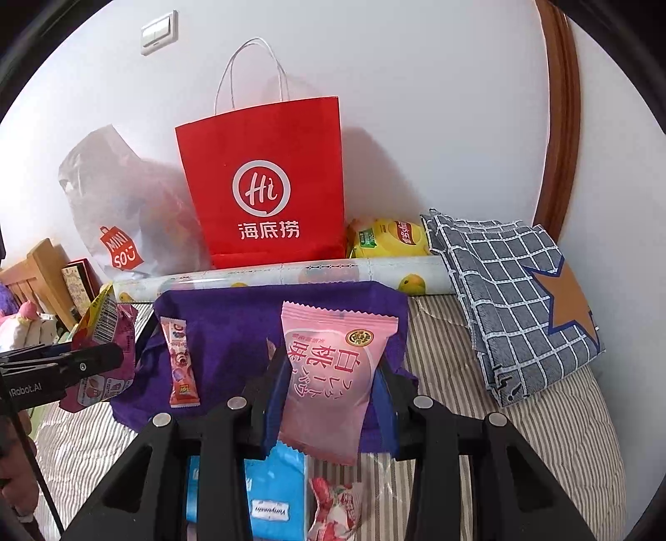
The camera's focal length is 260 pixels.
**Question:** camera to the yellow chip bag seen at [386, 239] distance pls
**Answer:** Around 0.414 metres

**Question:** For this image, determine the depth of the slim pink stick packet seen at [181, 361].
**Answer:** Around 0.261 metres

**Question:** Depth-wise, which is further back, the pale pink peach snack packet seen at [328, 374] or the blue box seen at [274, 490]?
**Answer:** The blue box

**Question:** Range to the white plastic bag seen at [116, 217]?
**Answer:** Around 0.290 metres

**Question:** What's the camera's distance to the purple cloth seen at [232, 316]?
**Answer:** Around 0.349 metres

